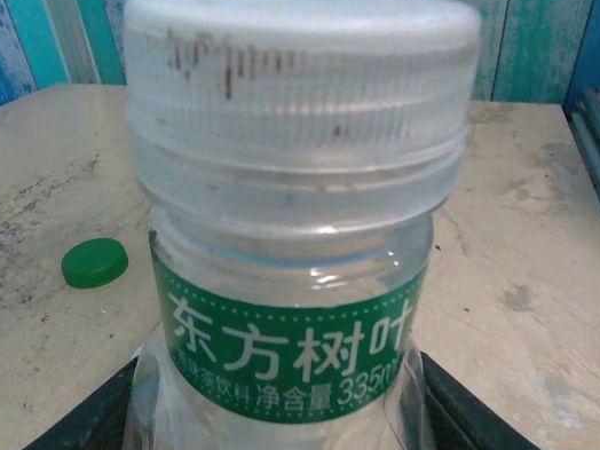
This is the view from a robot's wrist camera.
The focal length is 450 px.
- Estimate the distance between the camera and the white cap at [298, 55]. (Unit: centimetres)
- 3.5 cm from the camera.
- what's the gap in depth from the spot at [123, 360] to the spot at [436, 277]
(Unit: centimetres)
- The gap is 4.2 cm.
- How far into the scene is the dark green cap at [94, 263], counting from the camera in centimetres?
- Close to 27.3 cm.
